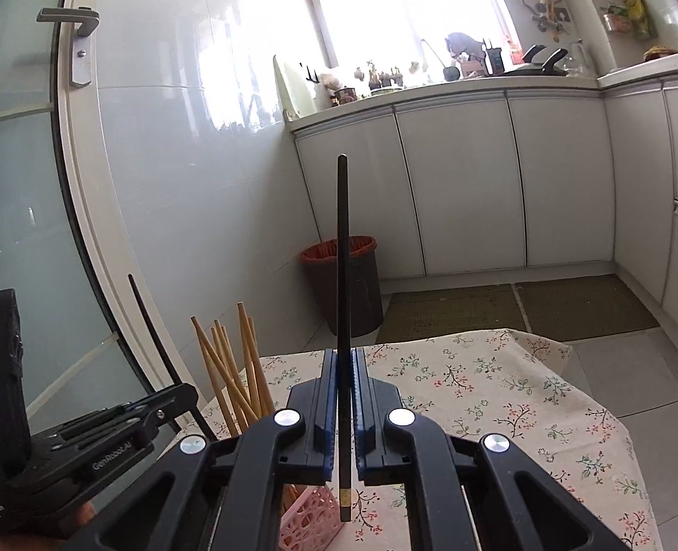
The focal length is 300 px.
Pixel (180, 260) further away than pixel (459, 112)? Return JSON.
Answer:
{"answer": false}
Quick one: depth of pixel (560, 251) (centimeters)? Return JSON.
Answer:
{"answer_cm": 91.7}
Estimate how far from the lens pixel (299, 275) is. [centimeters] Return JSON.
Answer:
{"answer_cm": 106.8}
Give me the depth of pixel (393, 184). [centimeters] Return JSON.
Answer:
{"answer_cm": 104.6}
Please tell me the depth of pixel (483, 74) as seen from the camera. [centimeters] Return JSON.
Answer:
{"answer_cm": 111.6}
How far into the scene is pixel (512, 366), counting from the camera (centimeters)? Return JSON.
Answer:
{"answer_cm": 35.6}
